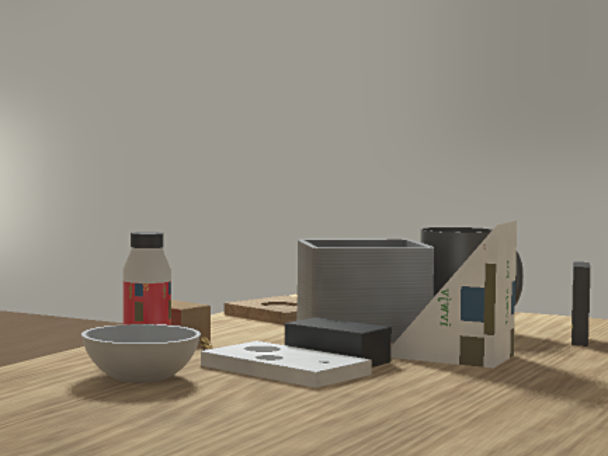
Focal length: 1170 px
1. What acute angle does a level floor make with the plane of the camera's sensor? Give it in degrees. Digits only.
86
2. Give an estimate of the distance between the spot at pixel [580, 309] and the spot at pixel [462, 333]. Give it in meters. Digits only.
0.16
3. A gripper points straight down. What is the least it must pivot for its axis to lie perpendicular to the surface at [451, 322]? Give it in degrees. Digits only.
90
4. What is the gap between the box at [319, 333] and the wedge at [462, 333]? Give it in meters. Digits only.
0.02
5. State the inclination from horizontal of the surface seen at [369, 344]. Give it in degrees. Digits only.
90
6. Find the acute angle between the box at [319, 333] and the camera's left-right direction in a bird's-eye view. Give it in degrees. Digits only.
36
